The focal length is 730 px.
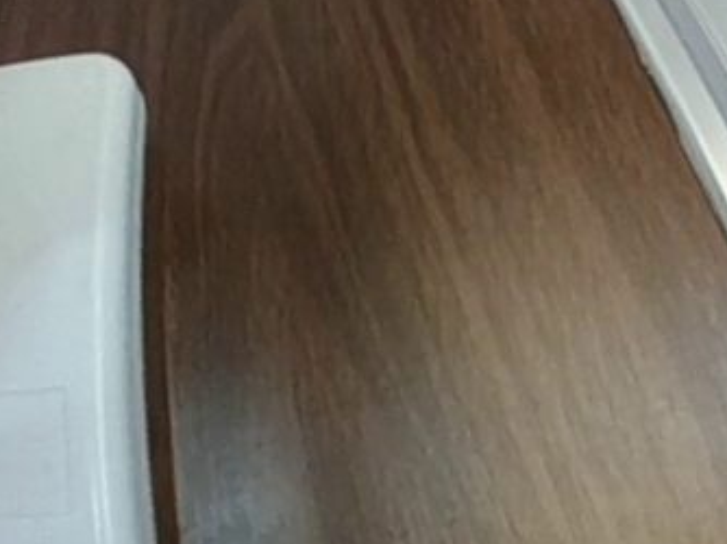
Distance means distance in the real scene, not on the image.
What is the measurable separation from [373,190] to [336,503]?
0.056 meters

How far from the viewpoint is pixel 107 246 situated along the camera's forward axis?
0.357 ft

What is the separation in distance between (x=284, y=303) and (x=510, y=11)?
84 mm

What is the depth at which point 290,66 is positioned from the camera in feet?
0.484

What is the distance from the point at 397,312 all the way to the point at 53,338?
2.20 inches

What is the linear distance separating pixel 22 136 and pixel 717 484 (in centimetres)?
13.0

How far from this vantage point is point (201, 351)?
0.396 ft

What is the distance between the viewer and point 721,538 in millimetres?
103

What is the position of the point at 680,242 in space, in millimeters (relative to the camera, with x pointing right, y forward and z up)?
(59, 127, 5)

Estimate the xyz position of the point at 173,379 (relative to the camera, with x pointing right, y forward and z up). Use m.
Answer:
(-0.032, 0.118, -0.018)

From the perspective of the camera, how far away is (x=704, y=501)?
0.106 metres

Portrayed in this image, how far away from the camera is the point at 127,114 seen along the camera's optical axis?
0.123 m

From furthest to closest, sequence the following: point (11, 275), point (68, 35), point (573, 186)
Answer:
1. point (68, 35)
2. point (573, 186)
3. point (11, 275)

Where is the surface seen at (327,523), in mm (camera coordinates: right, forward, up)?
(-6, 108, -38)

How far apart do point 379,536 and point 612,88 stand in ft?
0.331

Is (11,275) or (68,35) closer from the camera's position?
(11,275)

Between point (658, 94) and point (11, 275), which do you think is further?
point (658, 94)

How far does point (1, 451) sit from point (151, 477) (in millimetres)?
26

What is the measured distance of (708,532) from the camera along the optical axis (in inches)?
4.10

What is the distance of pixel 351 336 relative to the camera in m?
0.121

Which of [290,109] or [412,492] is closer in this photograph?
[412,492]

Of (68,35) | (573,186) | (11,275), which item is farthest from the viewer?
(68,35)

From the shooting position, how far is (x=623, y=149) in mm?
137
